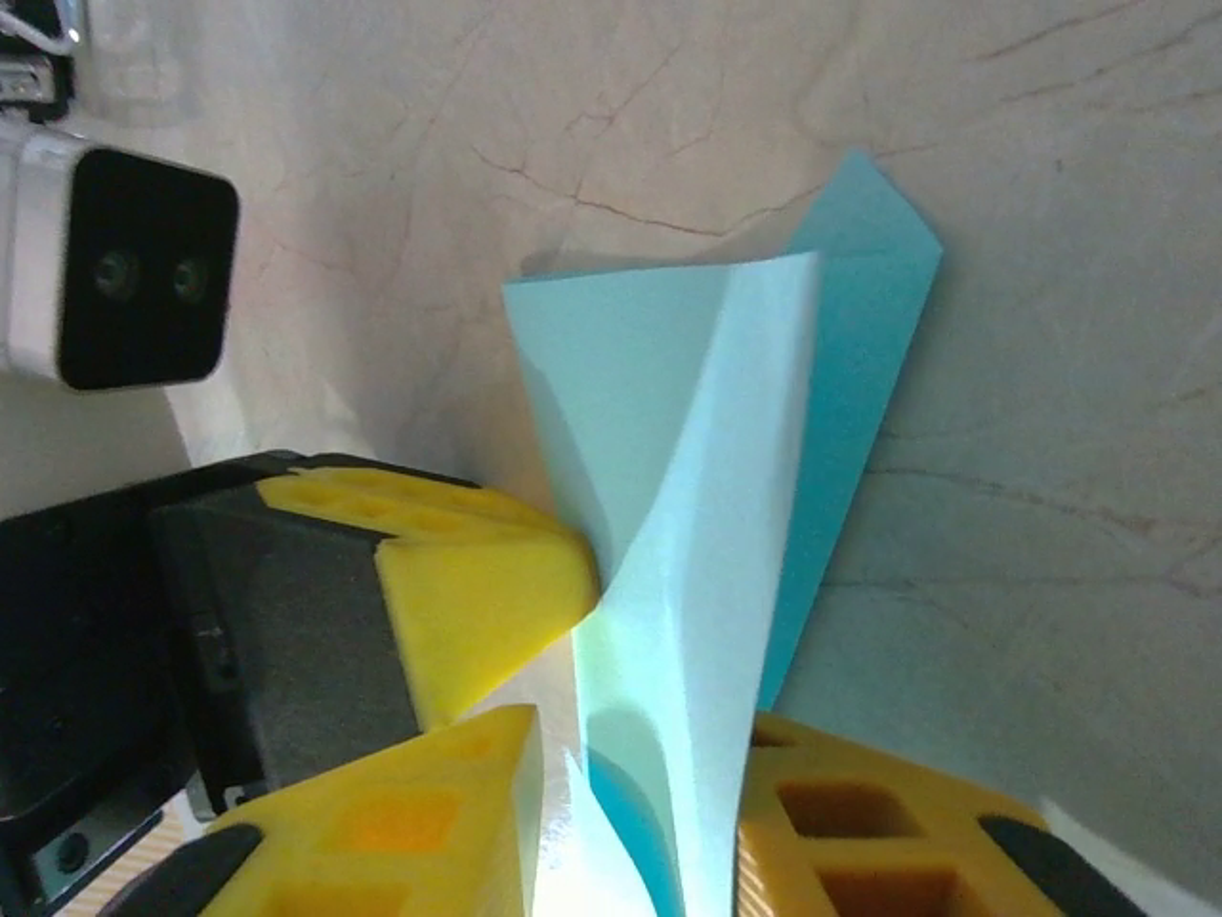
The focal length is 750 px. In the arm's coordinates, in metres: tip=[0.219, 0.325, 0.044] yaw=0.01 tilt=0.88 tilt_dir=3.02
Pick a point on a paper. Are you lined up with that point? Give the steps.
Paper: pixel (707, 497)
Spot straight below the gripper: (765, 655)
Error right in the picture ≈ -0.014 m
Error up in the picture ≈ 0.020 m
Picture right, in the arm's axes = (cos(yaw), sin(yaw)) = (cos(0.01), sin(0.01)) = (1.000, 0.010)
Picture up, in the arm's axes = (-sin(yaw), cos(yaw)) = (-0.010, 1.000)
Move = error right × picture right + error up × picture up = -0.014 × (1.000, 0.010) + 0.020 × (-0.010, 1.000) = (-0.014, 0.020) m
New position = tip + move = (0.219, 0.325) + (-0.014, 0.020) = (0.205, 0.345) m
Distance to move = √((-0.014)² + 0.020²) = 0.024 m
Lined up (within 0.02 m)? 0.024 ≥ 0.02, so no
